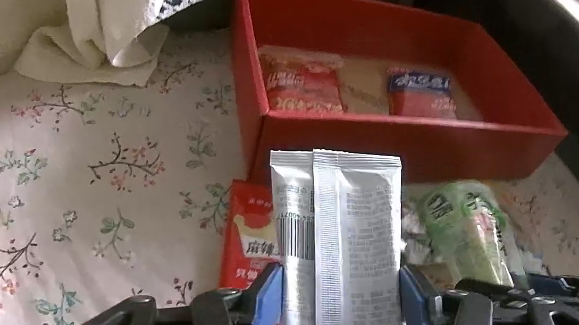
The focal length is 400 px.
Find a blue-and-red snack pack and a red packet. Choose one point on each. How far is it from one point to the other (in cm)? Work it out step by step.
Blue-and-red snack pack: pixel (421, 90), depth ~ 38.1 cm
Red packet: pixel (248, 242), depth ~ 23.8 cm
Gap across the image ~ 18.7 cm
Depth gap = 38.1 - 23.8 = 14.3 cm
Distance = sqrt(gap across the image**2 + depth gap**2) = sqrt(18.7**2 + 14.3**2) = 23.5 cm
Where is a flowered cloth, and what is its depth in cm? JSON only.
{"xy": [47, 194], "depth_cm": 21.2}
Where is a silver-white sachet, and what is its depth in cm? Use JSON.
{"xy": [339, 237], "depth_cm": 15.9}
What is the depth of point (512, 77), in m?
0.39
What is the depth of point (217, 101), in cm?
31.4
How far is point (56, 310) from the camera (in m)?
0.18
